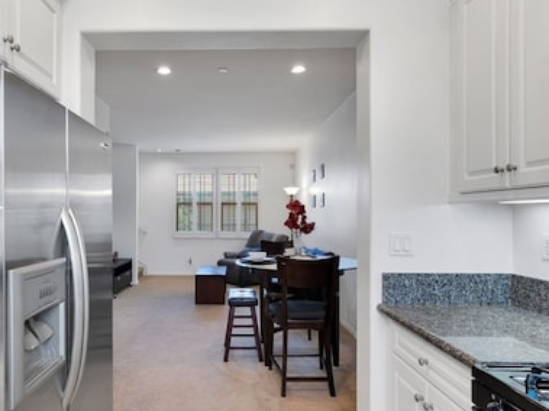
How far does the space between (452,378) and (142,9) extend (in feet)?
6.77

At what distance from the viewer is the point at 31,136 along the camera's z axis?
115 centimetres

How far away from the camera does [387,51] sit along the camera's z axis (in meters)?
2.16

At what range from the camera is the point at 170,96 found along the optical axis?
4752mm

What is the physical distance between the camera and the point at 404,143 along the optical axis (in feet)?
7.08

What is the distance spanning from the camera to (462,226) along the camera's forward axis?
2.16m

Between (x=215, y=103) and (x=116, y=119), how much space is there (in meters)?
1.61

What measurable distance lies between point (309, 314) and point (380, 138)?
1.67 metres

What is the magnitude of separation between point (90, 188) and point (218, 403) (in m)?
2.03

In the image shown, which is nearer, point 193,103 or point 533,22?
point 533,22

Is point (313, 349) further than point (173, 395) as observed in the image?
Yes

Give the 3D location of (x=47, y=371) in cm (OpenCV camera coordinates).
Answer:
(-69, 50, 120)

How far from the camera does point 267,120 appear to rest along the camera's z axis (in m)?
6.16

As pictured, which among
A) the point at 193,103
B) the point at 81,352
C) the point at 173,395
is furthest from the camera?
the point at 193,103

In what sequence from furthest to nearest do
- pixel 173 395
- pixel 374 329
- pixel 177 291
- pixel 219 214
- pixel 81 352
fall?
pixel 219 214
pixel 177 291
pixel 173 395
pixel 374 329
pixel 81 352

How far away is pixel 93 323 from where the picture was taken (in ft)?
5.29

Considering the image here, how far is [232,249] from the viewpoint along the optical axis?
9145 mm

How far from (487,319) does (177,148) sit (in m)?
7.40

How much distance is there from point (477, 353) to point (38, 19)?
212cm

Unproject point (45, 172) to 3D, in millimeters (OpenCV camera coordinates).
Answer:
(-701, -100, 1232)

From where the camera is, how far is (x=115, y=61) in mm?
3626

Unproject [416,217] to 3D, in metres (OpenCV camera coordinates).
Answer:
(0.68, 0.06, 2.15)
